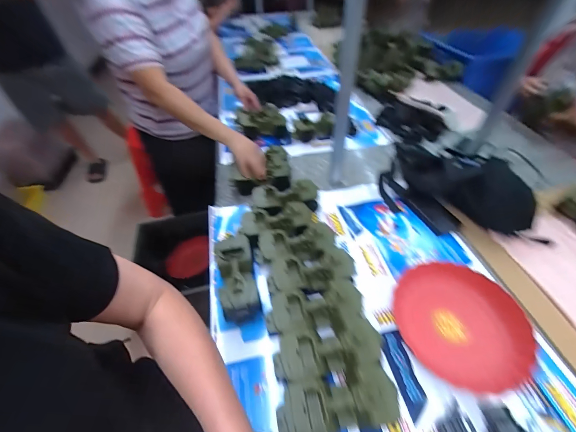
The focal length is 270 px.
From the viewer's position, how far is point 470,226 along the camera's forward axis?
693 millimetres

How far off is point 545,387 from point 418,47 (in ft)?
4.331

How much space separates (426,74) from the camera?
4.603 feet

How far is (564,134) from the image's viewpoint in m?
0.972

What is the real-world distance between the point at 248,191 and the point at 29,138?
5.382ft

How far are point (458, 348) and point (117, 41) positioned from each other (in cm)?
101.9

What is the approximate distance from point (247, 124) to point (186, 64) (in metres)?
0.272

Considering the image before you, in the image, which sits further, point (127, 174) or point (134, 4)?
point (127, 174)

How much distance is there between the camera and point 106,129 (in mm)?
1741

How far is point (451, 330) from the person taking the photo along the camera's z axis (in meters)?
0.540

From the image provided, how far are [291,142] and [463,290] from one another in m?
0.713

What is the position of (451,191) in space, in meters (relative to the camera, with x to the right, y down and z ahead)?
(0.424, -0.063, 0.703)

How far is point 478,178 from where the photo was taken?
26.24 inches

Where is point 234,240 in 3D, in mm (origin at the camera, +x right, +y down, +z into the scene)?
(-121, 56, 614)

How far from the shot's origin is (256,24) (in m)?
1.891

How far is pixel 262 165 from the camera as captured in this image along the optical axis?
2.636 feet

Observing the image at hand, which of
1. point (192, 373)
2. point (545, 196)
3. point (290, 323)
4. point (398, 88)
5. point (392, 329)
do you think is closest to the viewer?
point (192, 373)

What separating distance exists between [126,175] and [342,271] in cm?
183.8

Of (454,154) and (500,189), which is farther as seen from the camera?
(454,154)

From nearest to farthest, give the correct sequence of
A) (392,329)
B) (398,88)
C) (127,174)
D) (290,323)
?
(290,323), (392,329), (398,88), (127,174)

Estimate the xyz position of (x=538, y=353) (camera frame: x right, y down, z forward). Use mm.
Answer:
(440, 241, 475)

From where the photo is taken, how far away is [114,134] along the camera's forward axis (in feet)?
5.800

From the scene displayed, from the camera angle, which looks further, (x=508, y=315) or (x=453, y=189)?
(x=453, y=189)
